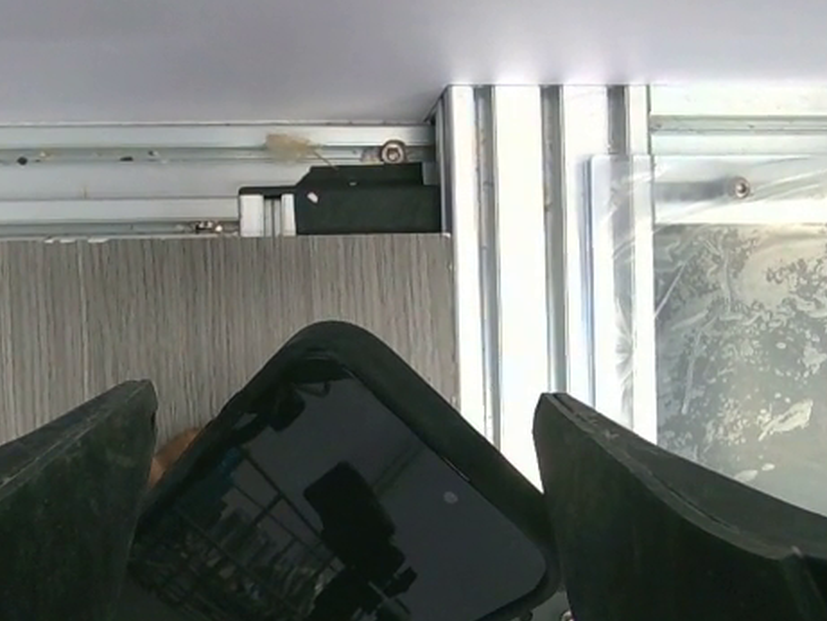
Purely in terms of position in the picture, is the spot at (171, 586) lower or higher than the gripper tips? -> lower
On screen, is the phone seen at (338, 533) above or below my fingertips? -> below
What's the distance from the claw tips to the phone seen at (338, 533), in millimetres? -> 28
